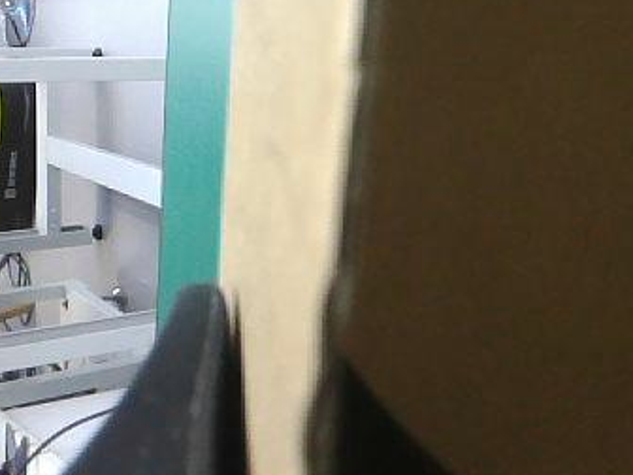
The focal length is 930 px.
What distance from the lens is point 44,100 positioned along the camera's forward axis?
9.105ft

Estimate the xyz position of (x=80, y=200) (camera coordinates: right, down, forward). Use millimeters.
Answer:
(-723, -109, 2820)

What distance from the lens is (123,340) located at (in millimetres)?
2049

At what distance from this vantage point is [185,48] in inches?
21.99

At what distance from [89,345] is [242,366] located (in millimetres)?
1960

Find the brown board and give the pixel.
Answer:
(543,81)

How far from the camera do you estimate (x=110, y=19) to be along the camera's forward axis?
8.139 feet

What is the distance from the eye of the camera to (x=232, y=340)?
0.348 ft

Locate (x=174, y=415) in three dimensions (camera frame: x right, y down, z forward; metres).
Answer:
(-0.013, 0.016, 0.087)

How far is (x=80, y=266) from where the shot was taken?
2858 mm

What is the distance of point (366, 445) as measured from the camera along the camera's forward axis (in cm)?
8.3

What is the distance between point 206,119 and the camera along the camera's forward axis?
0.542m
